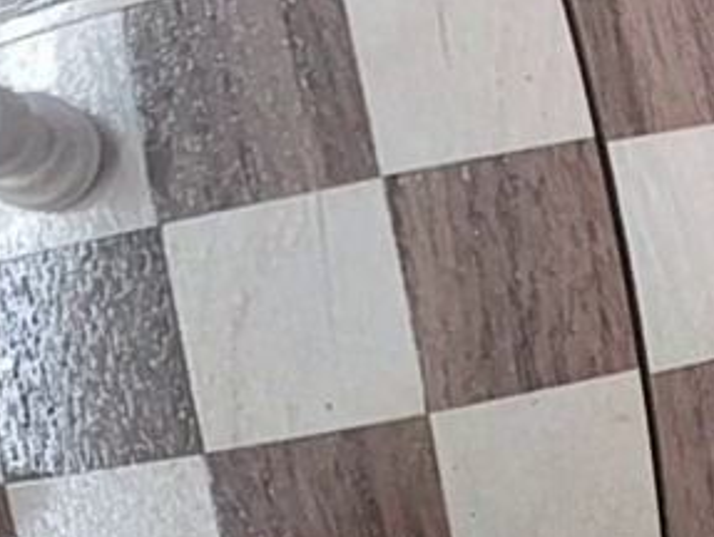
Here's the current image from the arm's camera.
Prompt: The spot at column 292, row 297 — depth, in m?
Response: 0.109 meters.

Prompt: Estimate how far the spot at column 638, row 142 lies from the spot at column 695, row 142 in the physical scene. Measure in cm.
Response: 0.8 centimeters.

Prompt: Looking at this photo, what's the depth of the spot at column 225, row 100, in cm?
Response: 10.9 centimeters.

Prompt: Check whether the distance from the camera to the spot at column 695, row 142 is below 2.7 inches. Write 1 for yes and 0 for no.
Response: 0

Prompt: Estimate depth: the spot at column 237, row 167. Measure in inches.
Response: 4.3 inches.

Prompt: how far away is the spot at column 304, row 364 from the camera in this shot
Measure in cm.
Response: 10.8 centimeters.

